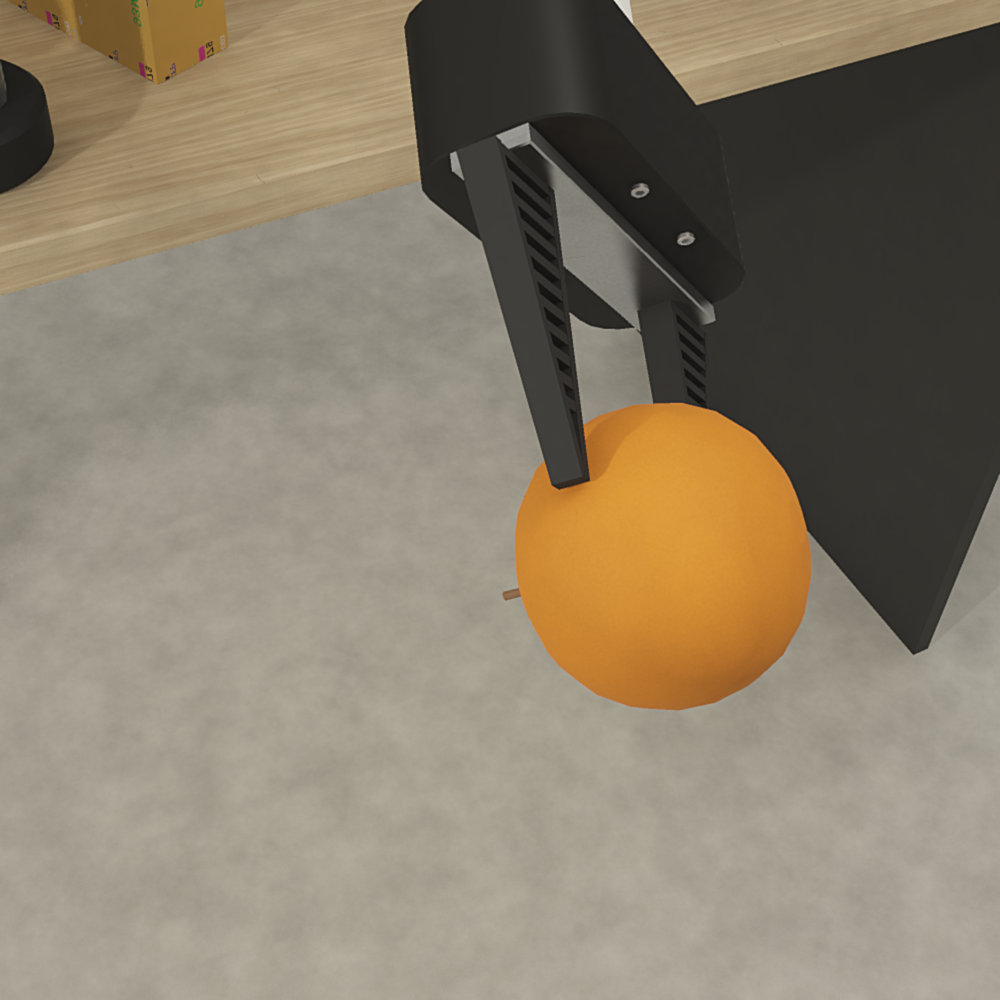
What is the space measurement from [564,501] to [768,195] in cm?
131.7

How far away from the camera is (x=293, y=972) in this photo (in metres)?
1.396

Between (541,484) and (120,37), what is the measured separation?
60.5 centimetres

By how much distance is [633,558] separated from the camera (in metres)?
0.371

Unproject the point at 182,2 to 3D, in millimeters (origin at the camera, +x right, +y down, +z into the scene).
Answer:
(-179, -281, 877)

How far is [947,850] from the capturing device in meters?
1.508

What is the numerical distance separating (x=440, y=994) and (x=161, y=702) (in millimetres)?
424

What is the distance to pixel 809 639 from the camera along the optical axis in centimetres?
167.6

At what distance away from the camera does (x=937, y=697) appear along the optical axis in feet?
5.352

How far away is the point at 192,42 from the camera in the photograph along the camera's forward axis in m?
0.899

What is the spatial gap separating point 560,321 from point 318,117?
534 mm

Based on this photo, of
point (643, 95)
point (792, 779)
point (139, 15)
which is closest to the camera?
point (643, 95)

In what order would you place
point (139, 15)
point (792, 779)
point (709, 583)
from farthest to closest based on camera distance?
point (792, 779) > point (139, 15) > point (709, 583)

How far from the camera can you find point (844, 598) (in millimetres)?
1716

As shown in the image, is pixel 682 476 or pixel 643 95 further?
pixel 643 95

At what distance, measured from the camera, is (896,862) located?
149.7 cm

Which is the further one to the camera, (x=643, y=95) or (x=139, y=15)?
(x=139, y=15)

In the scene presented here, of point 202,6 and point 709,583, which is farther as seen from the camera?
point 202,6

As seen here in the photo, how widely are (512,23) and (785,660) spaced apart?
52.32 inches

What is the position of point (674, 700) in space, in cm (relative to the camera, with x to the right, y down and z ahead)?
(4.4, 5.1, 39.2)

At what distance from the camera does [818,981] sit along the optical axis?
1411mm

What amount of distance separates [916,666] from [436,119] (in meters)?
1.368

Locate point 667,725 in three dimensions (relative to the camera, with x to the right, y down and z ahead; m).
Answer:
(0.172, 0.232, 1.593)
